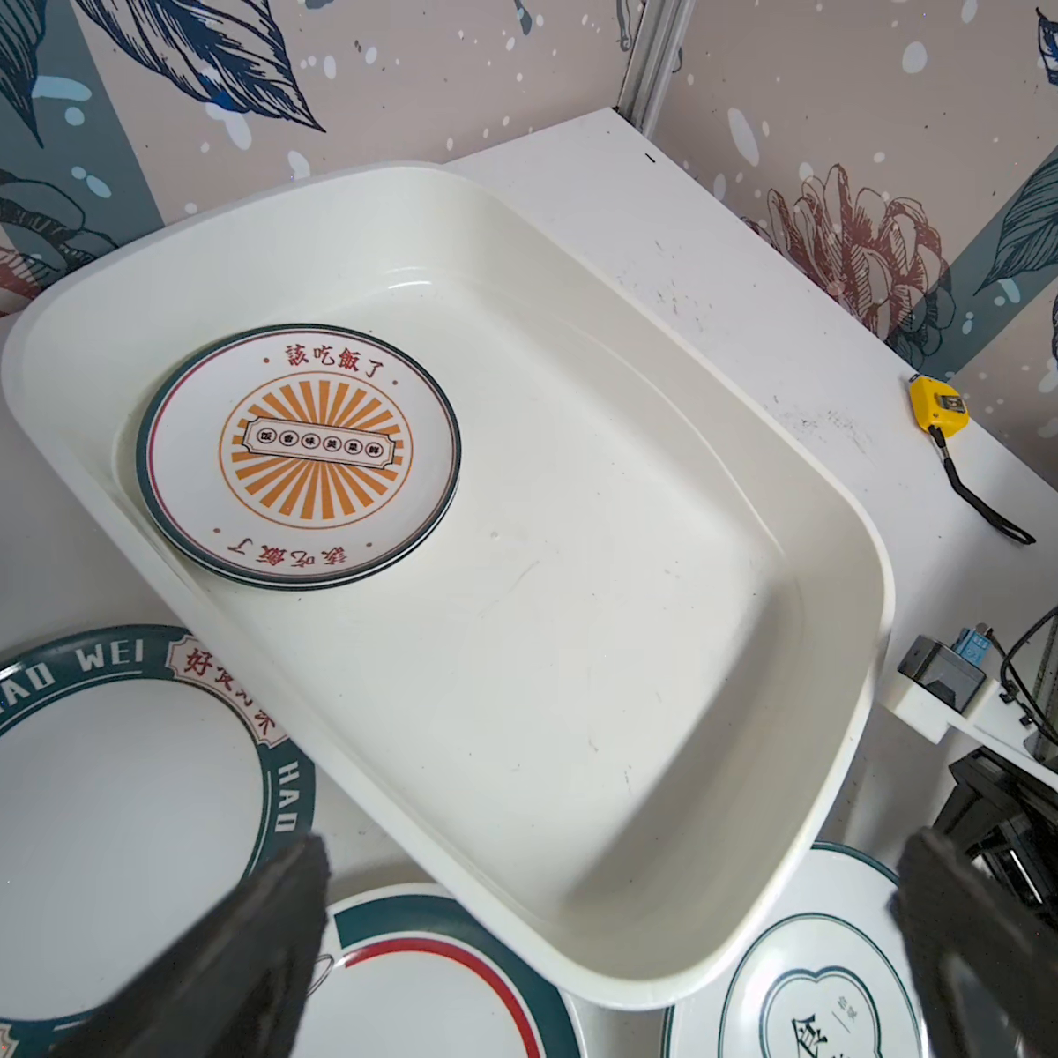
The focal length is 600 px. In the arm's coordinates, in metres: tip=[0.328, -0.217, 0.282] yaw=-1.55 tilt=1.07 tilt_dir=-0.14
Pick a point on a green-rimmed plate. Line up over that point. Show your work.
Green-rimmed plate: at (78, 802)
Spot straight below the gripper: (485, 902)
Gap right in the image ≈ -0.185 m
Gap up in the image ≈ 0.038 m
Image right, in the arm's axes = (cos(yaw), sin(yaw)) = (cos(-1.55), sin(-1.55)) = (0.021, -1.000)
Image up, in the arm's axes = (-sin(yaw), cos(yaw)) = (1.000, 0.021)
Move = gap right × image right + gap up × image up = -0.185 × (0.021, -1.000) + 0.038 × (1.000, 0.021) = (0.034, 0.186) m
New position = tip + move = (0.328, -0.217) + (0.034, 0.186) = (0.362, -0.031) m
Length of the move = √(0.034² + 0.186²) = 0.189 m
Lined up before moving (within 0.02 m)? 0.189 ≥ 0.02, so no
